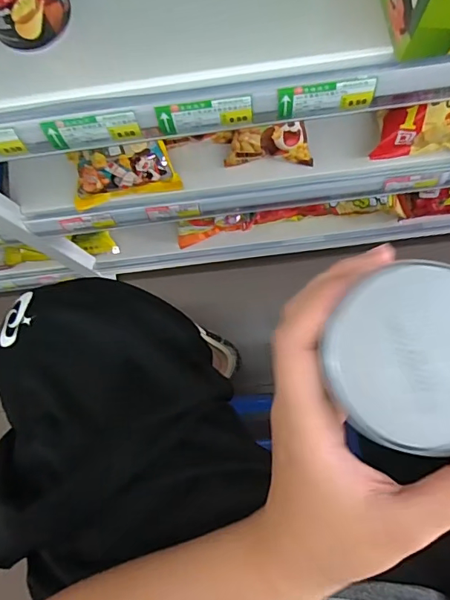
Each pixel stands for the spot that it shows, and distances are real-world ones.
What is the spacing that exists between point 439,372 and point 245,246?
2.393 ft

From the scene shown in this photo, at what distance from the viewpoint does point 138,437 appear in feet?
1.33

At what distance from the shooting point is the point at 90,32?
0.47 m

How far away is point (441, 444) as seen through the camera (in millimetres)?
163

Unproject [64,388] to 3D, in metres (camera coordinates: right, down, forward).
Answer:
(-0.146, 0.081, 0.433)

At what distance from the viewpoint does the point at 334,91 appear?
385 mm

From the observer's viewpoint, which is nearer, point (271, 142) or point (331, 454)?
point (331, 454)

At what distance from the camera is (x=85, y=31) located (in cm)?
47.0

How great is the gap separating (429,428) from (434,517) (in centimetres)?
4.6

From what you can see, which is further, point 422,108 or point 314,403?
point 422,108

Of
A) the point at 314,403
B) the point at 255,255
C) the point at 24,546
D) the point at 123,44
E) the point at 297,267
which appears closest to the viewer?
the point at 314,403

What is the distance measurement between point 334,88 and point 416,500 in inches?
12.45

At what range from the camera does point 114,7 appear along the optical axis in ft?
1.56

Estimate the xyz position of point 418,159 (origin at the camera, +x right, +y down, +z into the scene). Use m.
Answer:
(0.236, -0.171, 0.580)

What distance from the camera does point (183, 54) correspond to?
1.766 ft

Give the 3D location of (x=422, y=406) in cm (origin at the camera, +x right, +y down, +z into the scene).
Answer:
(7.0, 3.7, 16.7)

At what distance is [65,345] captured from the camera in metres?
0.46

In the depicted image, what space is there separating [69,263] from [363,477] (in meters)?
0.71

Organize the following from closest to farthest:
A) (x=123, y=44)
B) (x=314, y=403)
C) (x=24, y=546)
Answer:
(x=314, y=403)
(x=24, y=546)
(x=123, y=44)

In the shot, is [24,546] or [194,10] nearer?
[24,546]

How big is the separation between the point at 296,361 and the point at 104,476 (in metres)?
0.26

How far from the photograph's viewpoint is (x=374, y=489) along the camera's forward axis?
19.5 cm

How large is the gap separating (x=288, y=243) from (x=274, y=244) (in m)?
0.03
